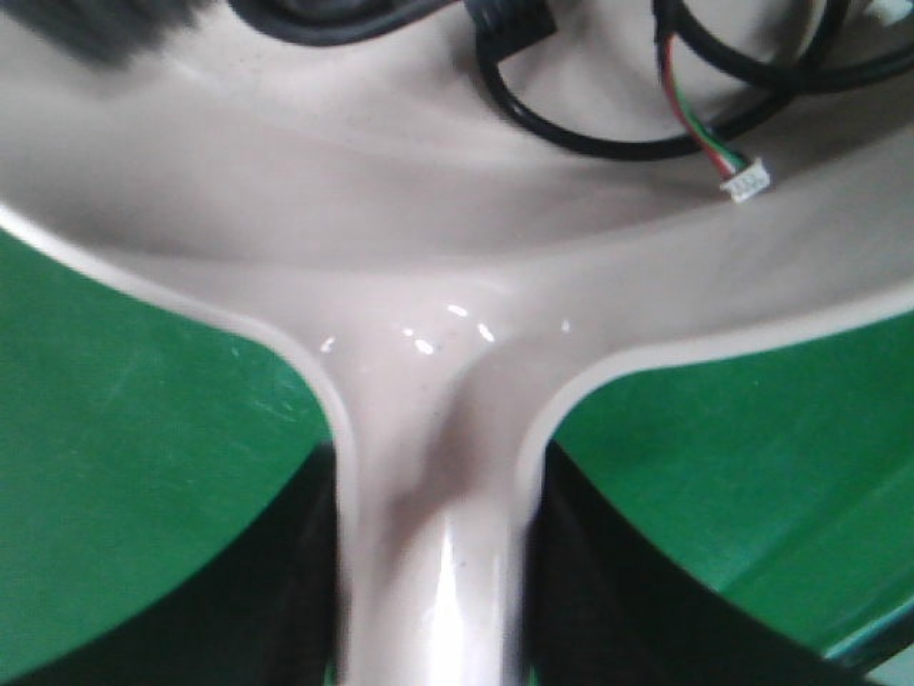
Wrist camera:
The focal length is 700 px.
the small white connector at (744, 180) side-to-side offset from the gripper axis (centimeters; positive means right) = 5
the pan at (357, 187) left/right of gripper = left
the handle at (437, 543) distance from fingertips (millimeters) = 27
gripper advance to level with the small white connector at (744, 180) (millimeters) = 15
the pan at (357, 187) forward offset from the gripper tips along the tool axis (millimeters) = 38
